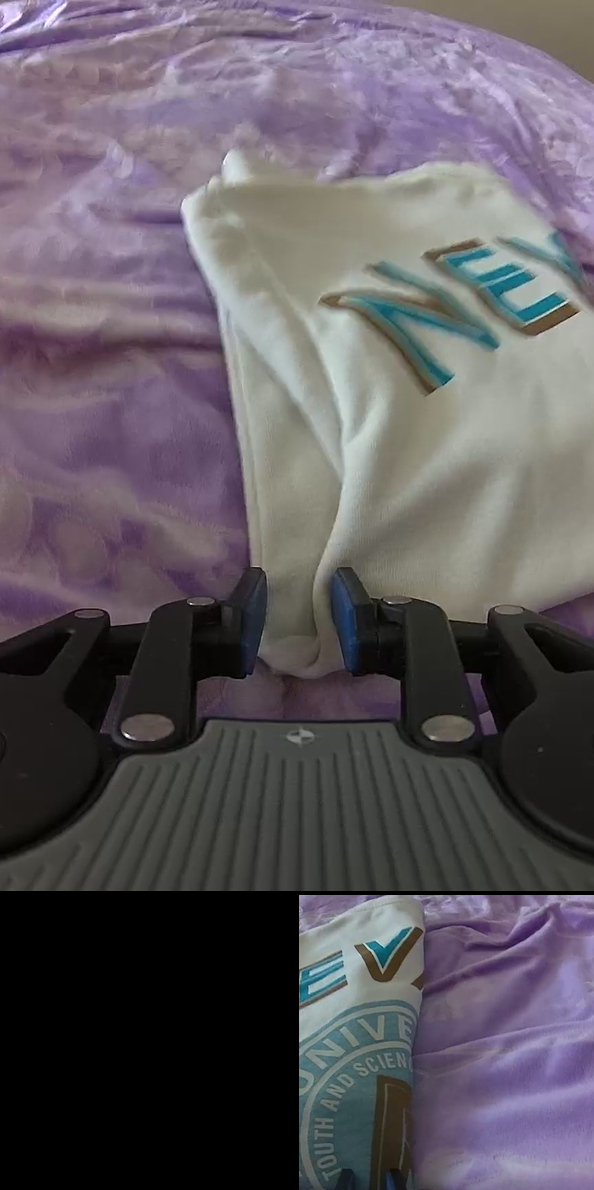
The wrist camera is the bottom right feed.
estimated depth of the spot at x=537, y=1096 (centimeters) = 15.4
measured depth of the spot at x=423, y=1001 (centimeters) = 25.4
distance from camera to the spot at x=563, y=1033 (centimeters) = 18.0
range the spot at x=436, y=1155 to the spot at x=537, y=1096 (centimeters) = 5.7
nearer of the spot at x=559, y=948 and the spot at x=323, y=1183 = spot at x=323, y=1183
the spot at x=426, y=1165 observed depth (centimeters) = 14.9
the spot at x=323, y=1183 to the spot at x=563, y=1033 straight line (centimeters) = 15.1
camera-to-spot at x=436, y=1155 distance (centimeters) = 15.1
